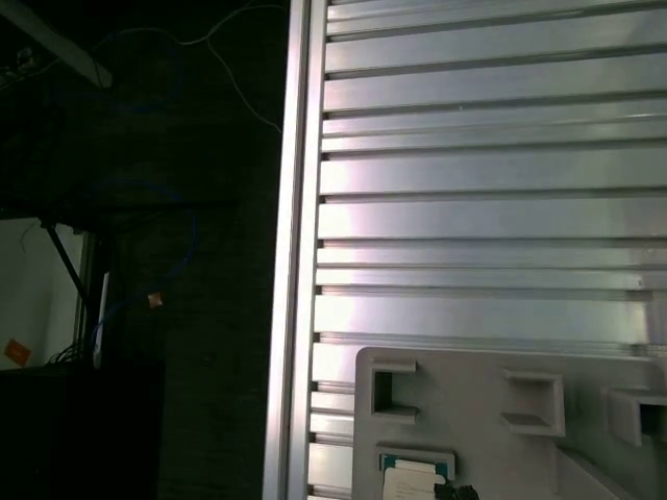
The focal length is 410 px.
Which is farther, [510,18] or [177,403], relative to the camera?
[177,403]

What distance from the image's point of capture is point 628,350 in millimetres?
322

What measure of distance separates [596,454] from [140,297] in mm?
1292

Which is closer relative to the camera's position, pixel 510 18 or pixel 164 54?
pixel 510 18

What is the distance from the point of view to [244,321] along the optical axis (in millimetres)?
1273

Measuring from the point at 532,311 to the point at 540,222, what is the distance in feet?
0.239

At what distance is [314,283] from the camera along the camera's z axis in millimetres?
342

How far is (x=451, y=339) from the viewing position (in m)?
0.329

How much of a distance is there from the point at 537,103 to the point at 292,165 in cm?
20.8

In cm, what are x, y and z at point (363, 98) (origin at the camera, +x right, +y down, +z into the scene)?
(2.4, -13.3, 34.7)

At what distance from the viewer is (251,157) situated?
135.9 cm

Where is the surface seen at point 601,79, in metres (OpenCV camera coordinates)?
(0.219, -0.144, 0.334)

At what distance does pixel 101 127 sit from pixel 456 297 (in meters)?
1.478

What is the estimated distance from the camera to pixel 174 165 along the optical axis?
54.28 inches

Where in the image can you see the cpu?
(409, 482)

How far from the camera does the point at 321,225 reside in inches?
13.53

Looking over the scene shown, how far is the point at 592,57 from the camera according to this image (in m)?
0.335
